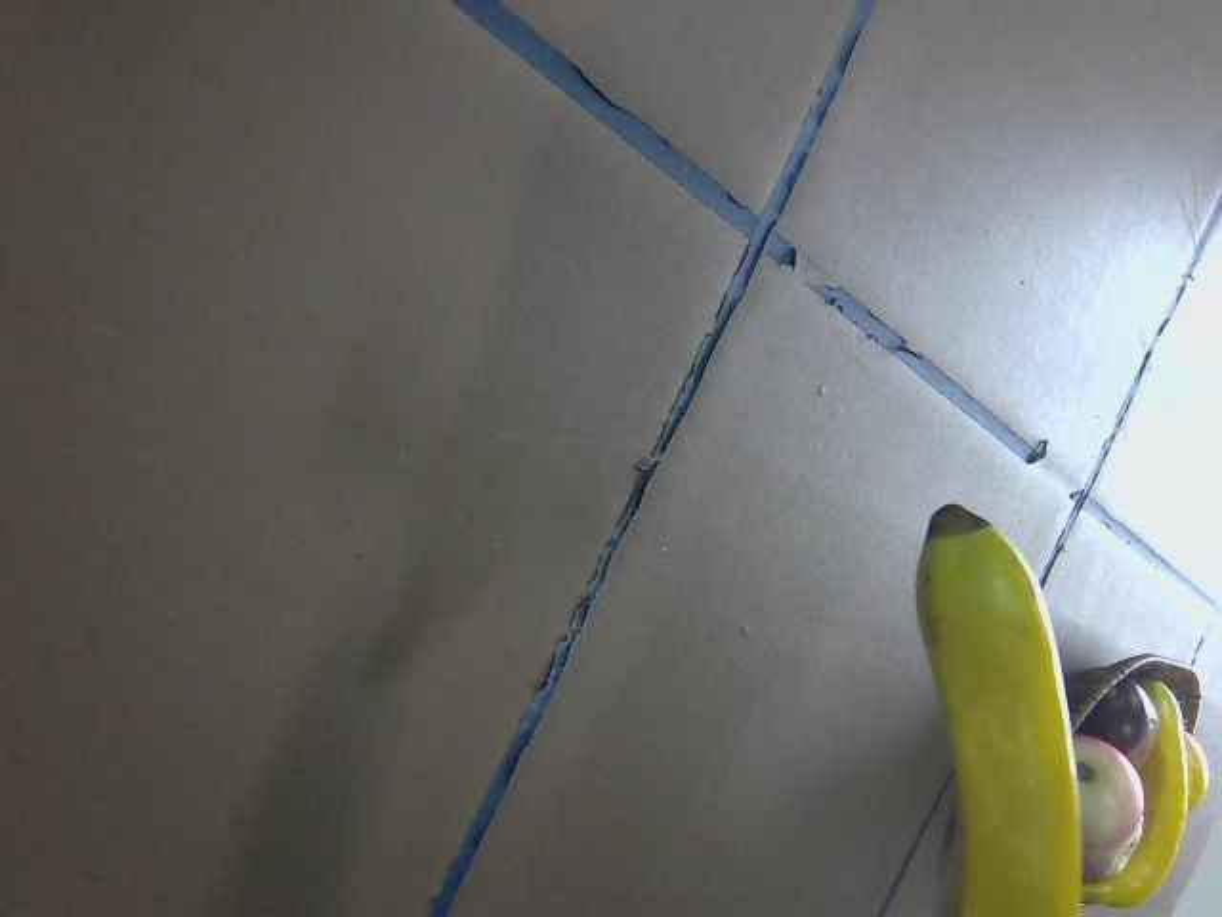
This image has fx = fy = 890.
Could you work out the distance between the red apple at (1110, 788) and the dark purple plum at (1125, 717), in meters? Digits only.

0.068

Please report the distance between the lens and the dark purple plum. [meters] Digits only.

0.662

